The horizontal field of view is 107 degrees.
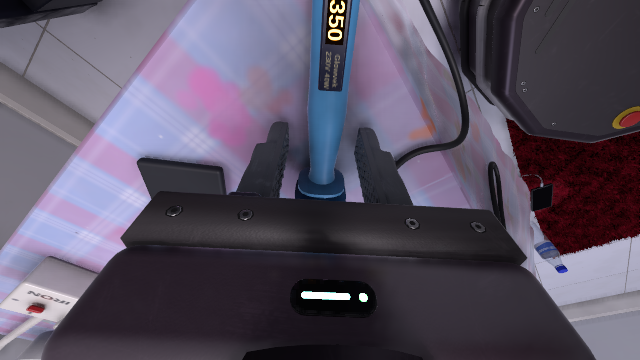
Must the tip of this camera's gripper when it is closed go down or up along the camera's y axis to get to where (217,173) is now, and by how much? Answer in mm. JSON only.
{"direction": "down", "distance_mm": 23}

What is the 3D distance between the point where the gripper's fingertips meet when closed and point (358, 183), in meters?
0.053

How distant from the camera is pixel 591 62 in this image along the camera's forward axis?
407mm

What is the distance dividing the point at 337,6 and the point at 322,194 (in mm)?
98

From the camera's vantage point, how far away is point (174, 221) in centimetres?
6.8

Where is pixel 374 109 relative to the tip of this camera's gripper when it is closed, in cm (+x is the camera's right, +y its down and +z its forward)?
(3.2, -1.6, -1.0)

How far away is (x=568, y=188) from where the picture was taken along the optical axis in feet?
3.109

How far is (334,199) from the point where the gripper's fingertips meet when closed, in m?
0.042

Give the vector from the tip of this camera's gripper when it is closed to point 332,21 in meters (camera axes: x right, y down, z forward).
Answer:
(0.003, -0.038, -0.060)

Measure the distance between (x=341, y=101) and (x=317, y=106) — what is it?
13 millimetres

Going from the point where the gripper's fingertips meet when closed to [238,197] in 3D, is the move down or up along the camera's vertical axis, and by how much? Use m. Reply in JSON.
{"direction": "down", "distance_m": 0.034}

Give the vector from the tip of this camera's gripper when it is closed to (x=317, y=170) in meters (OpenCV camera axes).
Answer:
(-0.003, 0.022, -0.008)

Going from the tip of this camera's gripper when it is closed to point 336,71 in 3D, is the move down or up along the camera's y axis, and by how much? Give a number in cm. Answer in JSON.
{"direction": "up", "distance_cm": 2.3}

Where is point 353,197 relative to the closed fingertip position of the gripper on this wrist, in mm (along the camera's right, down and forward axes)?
(26, 43, 42)

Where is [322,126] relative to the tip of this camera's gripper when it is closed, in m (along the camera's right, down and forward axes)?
(0.000, -0.001, -0.030)

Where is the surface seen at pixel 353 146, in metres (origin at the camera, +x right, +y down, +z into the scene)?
(0.024, -0.024, 0.169)

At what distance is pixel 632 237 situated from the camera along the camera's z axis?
3.816 ft

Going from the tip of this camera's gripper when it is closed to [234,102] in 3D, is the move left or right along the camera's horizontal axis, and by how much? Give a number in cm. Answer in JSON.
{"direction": "left", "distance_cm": 5.5}

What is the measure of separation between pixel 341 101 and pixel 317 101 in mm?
12

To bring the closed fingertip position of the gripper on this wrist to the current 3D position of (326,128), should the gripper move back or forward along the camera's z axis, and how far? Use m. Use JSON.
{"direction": "back", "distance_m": 0.029}
